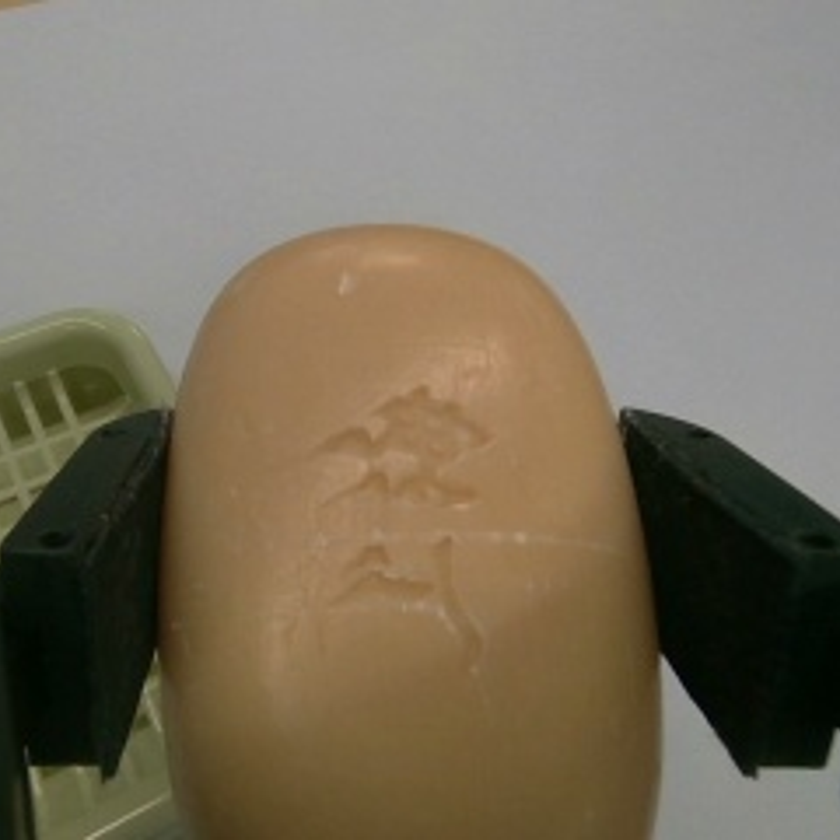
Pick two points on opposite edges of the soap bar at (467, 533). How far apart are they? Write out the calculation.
Physical size ≈ 5.2 cm
Edge pixels: (166, 533), (638, 533)
Size in pixels = 638 − 166 = 472 px
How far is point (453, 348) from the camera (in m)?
0.085
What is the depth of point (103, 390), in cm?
20.0
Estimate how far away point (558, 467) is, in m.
0.081
